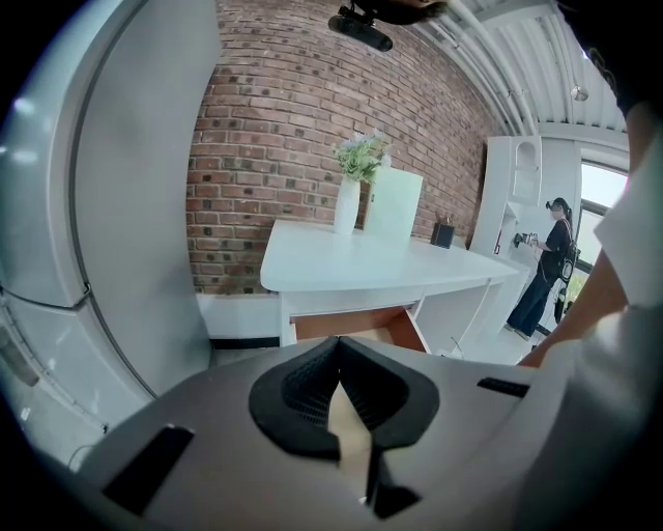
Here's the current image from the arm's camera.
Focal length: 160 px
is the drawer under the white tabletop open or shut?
open

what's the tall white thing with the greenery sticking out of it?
It's a white vase.

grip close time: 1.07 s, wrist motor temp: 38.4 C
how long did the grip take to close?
1.07 s

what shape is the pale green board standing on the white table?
flat, roughly rectangular

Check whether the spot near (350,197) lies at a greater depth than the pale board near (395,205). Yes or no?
No.

